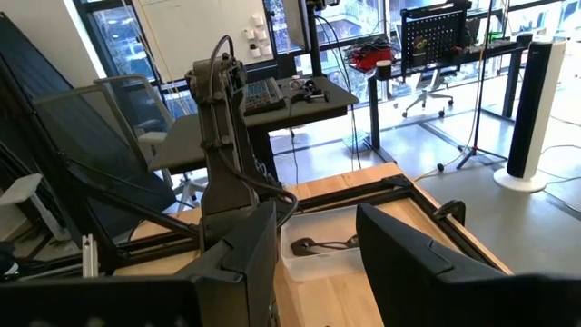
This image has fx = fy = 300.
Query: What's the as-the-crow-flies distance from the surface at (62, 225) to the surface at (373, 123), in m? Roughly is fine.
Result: around 2.40m
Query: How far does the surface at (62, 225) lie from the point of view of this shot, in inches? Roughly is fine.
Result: around 61in
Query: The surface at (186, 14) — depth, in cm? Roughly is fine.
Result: around 279cm
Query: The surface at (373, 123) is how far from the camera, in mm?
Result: around 2730mm
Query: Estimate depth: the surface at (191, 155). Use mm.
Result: around 1052mm
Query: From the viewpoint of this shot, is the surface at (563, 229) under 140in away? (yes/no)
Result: yes
